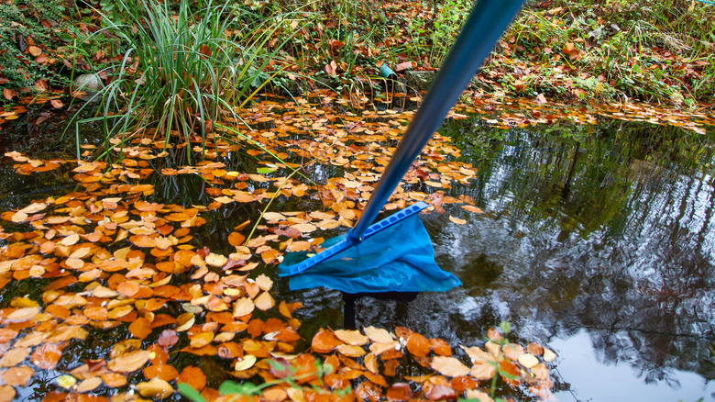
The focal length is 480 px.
Would the yellow leaf @ (129,362) be more than 360mm from the camera in this shot?
Yes
distance camera the brown leaf @ (449,366)
Answer in millimetres.
851
How far away does the blue mesh net sit from the point where this was shot (millimetres)?
1083
Point (308,284) is how far from the camera (millimetres)?
1025
